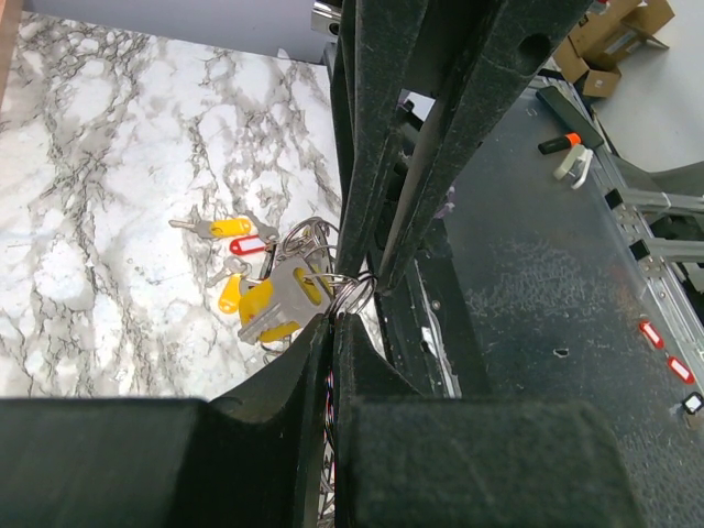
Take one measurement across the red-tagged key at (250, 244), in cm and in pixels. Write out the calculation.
Real size: about 4.0 cm
Endpoints: (230, 248), (263, 242)
Size in the image = sqrt((263 - 230)^2 + (248 - 242)^2) = 34 px
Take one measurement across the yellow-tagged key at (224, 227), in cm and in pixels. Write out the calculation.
Real size: about 4.9 cm
Endpoints: (210, 230), (251, 224)
Size in the image = sqrt((251 - 210)^2 + (230 - 224)^2) = 41 px
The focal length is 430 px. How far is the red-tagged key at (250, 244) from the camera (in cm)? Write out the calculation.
Depth = focal length * real size / size in the image = 430 * 4.0 / 34 = 50.6 cm
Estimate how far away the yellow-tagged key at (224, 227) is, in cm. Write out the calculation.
Depth = focal length * real size / size in the image = 430 * 4.9 / 41 = 51.4 cm
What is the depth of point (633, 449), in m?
0.559
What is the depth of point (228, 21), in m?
0.656
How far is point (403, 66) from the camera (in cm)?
10.5
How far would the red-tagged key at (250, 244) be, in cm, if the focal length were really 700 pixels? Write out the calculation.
Depth = focal length * real size / size in the image = 700 * 4.0 / 34 = 82.4 cm
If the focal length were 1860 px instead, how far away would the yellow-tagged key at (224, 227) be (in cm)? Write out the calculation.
Depth = focal length * real size / size in the image = 1860 * 4.9 / 41 = 222.3 cm
